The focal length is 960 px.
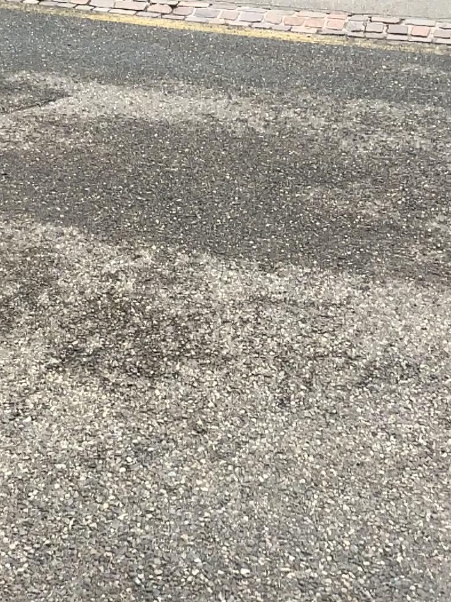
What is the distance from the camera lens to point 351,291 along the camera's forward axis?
315cm

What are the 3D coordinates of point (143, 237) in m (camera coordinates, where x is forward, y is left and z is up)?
(3.40, 0.29, 0.23)

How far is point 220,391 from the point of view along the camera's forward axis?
8.68 feet

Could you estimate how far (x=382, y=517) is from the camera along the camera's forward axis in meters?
2.25

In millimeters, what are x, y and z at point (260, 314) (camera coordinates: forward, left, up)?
(2998, -111, -42)

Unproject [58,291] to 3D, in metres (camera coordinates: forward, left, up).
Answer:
(3.05, 0.53, 0.03)

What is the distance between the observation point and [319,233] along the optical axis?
3.50 m

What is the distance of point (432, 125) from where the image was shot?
14.8 feet

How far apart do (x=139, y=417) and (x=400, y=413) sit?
0.70 metres

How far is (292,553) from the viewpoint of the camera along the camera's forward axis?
2.14 metres

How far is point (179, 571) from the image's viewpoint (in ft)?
6.81

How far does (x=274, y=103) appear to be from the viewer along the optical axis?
15.4 ft

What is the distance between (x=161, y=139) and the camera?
4.22m
